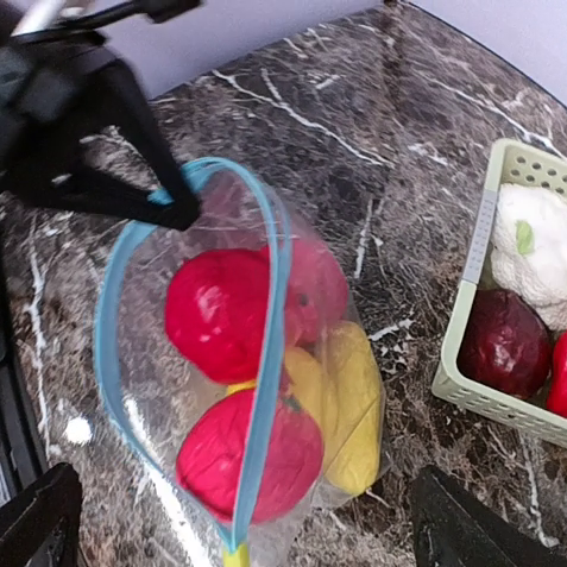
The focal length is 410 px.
Input: does the tool need to go right to center on the pale cabbage near (x=548, y=250)
Return a boolean.
Output: true
Input: How far should the fingers shift up or down, in the wrist frame, to be in line with the pale cabbage near (x=548, y=250)?
Output: Jog 1.2 cm up.
Input: how much further does the gripper need to advance to be level with the pale cabbage near (x=548, y=250)
Output: 15.3 cm.
